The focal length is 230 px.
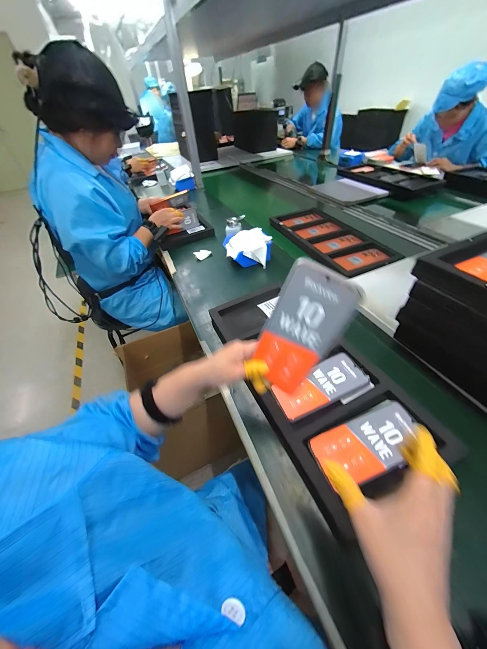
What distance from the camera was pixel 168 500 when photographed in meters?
0.247

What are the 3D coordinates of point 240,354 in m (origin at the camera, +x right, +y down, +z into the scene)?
(-0.005, 0.042, 0.331)

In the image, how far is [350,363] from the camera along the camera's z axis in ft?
1.485

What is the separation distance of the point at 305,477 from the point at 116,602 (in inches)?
10.26

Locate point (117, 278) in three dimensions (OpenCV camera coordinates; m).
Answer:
(-0.497, -0.180, 0.915)

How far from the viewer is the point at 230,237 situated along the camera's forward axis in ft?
2.624

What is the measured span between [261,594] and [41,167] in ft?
3.281

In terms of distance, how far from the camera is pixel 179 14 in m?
0.894

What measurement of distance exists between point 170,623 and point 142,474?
4.34 inches

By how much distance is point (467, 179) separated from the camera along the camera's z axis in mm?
1065

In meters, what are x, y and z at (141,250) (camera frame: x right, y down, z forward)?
(-0.357, -0.259, 0.814)

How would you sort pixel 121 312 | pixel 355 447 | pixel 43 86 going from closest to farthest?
pixel 355 447 < pixel 43 86 < pixel 121 312

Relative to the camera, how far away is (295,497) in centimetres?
34.0

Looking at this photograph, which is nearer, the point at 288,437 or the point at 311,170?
the point at 288,437

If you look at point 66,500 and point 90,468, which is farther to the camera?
point 90,468

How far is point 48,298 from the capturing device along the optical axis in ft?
2.392

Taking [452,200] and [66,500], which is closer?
[66,500]

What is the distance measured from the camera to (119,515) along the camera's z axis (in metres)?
0.206

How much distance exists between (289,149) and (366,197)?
1.235 metres

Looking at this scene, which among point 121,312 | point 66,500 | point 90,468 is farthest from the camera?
point 121,312

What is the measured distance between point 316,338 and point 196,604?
244 millimetres

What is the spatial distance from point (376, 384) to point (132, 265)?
2.626ft

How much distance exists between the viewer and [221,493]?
0.498 meters
